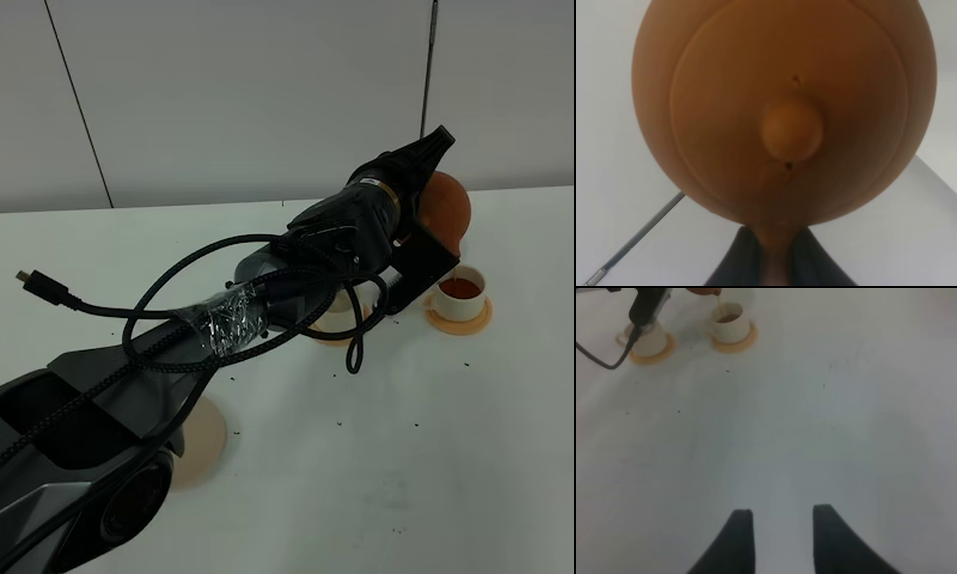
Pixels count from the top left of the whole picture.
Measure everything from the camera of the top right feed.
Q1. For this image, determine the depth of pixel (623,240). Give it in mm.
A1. Roughly 217 mm.

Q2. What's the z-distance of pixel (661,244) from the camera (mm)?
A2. Roughly 227 mm.

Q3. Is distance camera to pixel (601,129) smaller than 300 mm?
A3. Yes.

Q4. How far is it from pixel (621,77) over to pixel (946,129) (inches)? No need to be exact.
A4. Roughly 8 in.

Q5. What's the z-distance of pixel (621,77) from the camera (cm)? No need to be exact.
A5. Roughly 20 cm.

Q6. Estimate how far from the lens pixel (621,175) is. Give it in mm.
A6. Roughly 213 mm.

